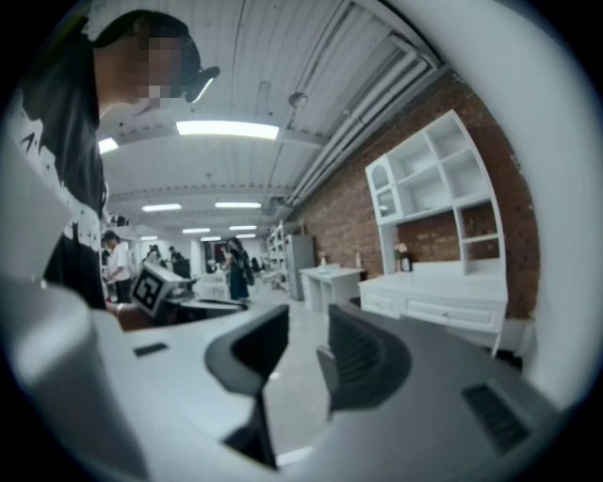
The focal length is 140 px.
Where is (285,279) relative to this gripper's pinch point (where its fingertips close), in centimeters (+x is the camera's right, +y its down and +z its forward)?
(-58.6, 105.5, 349.5)

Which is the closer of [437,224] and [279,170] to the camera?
[437,224]

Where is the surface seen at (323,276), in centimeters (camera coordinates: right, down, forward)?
(21.3, 55.0, 192.8)

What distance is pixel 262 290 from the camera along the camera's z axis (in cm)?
413.5

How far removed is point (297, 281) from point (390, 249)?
223.1cm

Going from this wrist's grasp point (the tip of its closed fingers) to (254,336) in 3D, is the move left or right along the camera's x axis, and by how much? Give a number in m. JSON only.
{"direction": "left", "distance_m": 0.022}

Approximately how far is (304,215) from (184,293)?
145.91 inches

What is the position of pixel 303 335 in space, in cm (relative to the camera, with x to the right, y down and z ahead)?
(-6.0, 127.9, 161.1)

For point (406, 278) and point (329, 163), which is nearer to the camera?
point (406, 278)

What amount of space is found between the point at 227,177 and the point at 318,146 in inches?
83.16

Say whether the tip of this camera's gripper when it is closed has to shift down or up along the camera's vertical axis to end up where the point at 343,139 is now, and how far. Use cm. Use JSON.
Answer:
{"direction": "up", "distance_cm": 140.0}

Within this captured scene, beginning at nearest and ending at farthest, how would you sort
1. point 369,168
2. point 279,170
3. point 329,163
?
point 369,168 → point 329,163 → point 279,170

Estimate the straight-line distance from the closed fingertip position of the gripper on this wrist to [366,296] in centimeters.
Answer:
117.0

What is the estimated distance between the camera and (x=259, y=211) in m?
4.700

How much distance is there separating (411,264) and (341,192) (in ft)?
5.200

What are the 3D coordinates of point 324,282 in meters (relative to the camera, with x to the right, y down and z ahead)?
(0.229, 0.651, 1.940)

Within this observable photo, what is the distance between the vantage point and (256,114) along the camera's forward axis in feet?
4.724

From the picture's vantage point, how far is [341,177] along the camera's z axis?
2285 millimetres

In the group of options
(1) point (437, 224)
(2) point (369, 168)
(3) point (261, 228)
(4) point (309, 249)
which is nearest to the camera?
(1) point (437, 224)

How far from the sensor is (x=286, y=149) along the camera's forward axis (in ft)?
7.348

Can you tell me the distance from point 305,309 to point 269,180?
295.7 centimetres

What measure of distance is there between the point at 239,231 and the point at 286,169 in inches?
120.45

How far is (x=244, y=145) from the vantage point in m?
1.973

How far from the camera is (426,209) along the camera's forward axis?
1.070 m

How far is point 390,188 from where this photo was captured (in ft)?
3.823

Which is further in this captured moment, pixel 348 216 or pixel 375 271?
pixel 348 216

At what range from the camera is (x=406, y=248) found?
1252 millimetres
